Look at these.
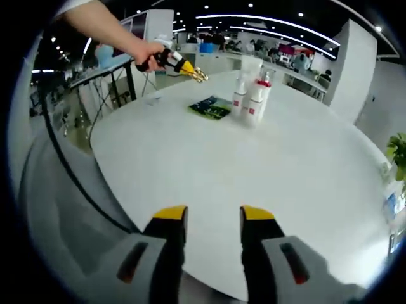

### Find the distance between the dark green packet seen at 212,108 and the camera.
It's roughly 41.4 centimeters from the lens.

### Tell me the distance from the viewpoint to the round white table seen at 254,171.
About 24.9 centimeters.

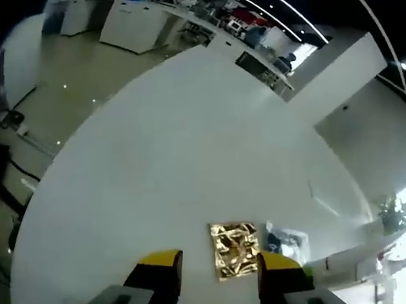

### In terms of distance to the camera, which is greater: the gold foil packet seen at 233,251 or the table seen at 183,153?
the table

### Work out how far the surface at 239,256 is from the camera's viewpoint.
I'd estimate 14.8 centimeters.

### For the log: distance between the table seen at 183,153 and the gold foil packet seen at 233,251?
About 12.7 centimeters, straight-line.

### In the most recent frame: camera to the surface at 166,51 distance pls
It's about 242.9 centimeters away.

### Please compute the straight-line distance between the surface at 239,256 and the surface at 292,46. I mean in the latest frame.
Estimated: 577.8 centimeters.

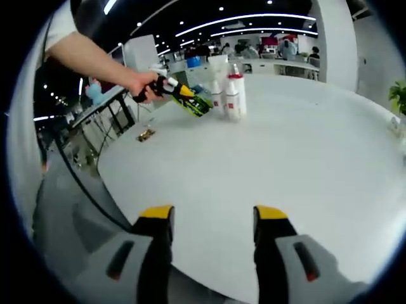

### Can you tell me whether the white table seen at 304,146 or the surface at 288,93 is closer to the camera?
The white table seen at 304,146, I think.

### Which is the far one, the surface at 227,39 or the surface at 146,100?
The surface at 227,39, by depth.

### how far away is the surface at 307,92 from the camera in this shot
The depth is 49.3 centimeters.

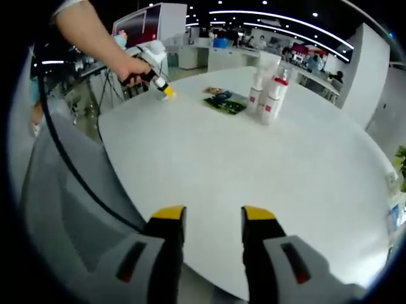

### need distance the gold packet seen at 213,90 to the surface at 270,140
The distance is about 29.3 centimeters.

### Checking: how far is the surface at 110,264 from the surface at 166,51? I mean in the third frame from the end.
Straight line: 303.1 centimeters.

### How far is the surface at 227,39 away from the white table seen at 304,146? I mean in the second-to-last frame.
They're about 606.3 centimeters apart.

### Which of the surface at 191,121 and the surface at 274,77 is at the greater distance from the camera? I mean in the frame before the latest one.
The surface at 274,77, it's more distant.

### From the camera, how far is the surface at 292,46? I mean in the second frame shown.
Roughly 388.0 centimeters from the viewpoint.

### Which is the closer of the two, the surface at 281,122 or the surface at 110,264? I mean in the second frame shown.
I'd say the surface at 110,264.

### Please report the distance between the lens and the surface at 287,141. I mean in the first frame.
Close to 32.8 centimeters.

